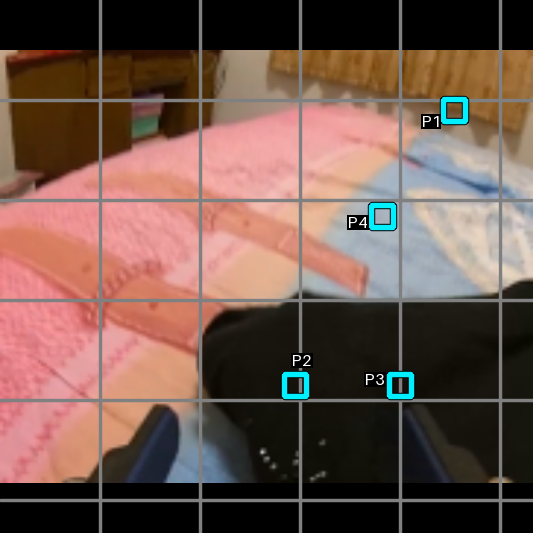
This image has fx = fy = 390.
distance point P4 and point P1 194.2 cm
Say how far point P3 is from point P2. 4.7 cm
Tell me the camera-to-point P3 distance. 15.1 cm
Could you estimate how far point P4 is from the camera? 38.3 cm
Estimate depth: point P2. 14.1 cm
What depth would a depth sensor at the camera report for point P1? 186.3 cm
